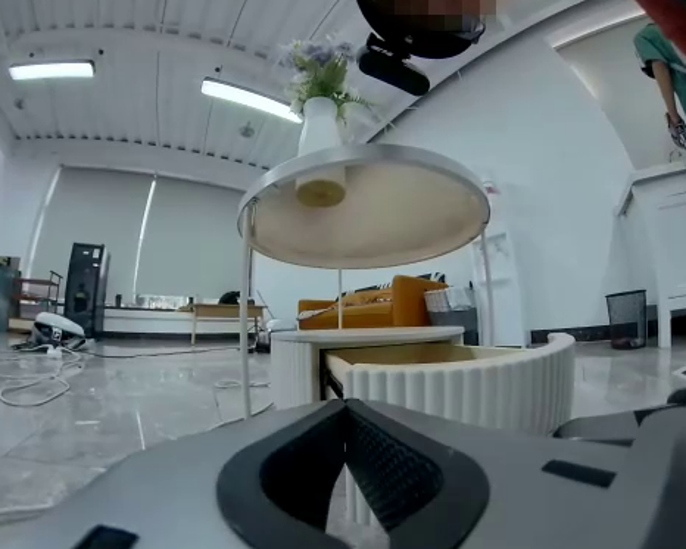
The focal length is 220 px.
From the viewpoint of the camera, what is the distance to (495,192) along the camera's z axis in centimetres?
139.0

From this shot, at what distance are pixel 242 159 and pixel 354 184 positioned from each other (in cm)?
394.5

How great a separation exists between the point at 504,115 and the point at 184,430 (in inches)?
109.59

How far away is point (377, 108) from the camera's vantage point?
2.612m

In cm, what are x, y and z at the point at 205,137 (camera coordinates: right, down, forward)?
(-207.3, -211.6, 280.2)

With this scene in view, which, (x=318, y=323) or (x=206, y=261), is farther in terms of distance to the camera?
(x=206, y=261)

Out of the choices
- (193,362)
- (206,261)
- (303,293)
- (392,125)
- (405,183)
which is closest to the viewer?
(405,183)

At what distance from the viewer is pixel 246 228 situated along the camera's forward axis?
0.376 m

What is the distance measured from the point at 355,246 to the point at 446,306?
0.935m

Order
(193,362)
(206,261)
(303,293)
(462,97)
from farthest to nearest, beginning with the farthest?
(303,293), (206,261), (462,97), (193,362)

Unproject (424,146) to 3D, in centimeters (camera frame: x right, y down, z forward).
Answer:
(91.0, -144.5, 225.0)

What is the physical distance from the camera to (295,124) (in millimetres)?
2833

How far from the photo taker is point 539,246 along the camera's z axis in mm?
1309

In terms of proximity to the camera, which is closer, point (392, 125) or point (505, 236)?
point (505, 236)

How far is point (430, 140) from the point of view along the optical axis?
2.188 meters

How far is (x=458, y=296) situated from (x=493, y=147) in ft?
4.778

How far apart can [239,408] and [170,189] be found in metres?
3.888

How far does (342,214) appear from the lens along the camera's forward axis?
47.3 cm

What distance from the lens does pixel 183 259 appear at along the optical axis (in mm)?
2932

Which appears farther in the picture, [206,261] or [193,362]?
[206,261]

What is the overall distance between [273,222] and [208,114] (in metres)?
3.307

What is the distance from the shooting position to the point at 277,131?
2.926m

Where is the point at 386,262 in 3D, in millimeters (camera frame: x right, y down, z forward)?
(143, -40, 727)
